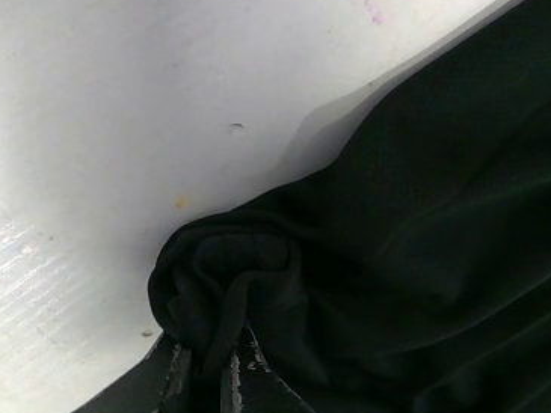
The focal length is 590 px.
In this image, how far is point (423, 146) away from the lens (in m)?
0.145

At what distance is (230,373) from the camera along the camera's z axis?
101 millimetres

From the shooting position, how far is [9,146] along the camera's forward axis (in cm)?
11.4

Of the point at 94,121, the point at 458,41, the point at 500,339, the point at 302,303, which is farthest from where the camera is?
the point at 500,339

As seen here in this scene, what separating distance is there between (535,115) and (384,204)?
0.045 meters

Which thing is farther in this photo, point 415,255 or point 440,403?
point 440,403

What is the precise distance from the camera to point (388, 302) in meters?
0.166

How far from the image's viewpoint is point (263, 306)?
0.486 feet

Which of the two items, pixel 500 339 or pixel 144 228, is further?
pixel 500 339

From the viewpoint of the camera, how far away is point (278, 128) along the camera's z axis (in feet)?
0.441

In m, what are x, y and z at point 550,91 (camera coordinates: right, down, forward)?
(0.067, -0.028, 0.151)

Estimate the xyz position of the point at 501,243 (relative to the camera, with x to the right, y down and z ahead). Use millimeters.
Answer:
(65, 11, 173)

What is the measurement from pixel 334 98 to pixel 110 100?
4.9 centimetres

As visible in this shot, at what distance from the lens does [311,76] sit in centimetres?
12.9

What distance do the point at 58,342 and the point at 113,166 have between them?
55 millimetres

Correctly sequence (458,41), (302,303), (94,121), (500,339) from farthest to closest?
(500,339) → (302,303) → (458,41) → (94,121)

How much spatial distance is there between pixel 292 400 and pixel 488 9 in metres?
0.097

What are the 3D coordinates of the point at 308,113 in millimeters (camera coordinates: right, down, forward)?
(7, -20, 135)

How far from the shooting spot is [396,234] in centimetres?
15.0

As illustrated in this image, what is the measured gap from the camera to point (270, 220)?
0.145 m

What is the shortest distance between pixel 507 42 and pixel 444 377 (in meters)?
0.110

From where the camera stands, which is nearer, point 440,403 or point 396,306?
point 396,306

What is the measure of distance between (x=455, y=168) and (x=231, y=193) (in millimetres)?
56
